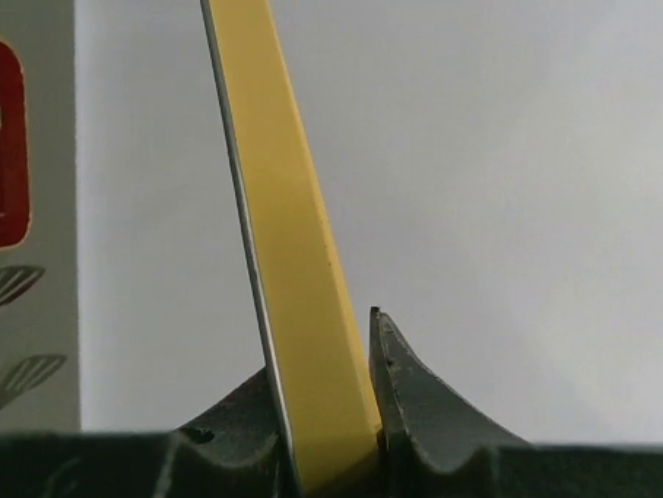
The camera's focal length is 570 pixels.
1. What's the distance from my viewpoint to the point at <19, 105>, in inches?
19.6 in
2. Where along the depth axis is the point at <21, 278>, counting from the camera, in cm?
53.1 cm
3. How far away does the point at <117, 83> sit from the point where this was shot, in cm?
65.3 cm
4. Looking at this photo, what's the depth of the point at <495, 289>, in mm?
650 mm
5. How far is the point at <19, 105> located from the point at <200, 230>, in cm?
22.4 cm
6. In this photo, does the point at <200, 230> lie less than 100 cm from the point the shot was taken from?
yes
